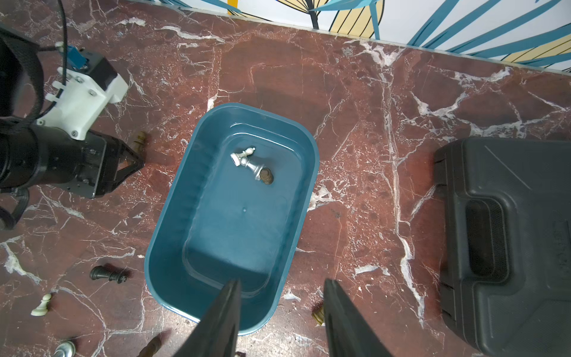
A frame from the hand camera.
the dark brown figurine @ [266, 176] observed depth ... 292 millimeters
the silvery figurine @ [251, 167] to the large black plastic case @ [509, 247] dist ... 330 millimeters
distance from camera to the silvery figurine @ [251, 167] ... 311 millimeters
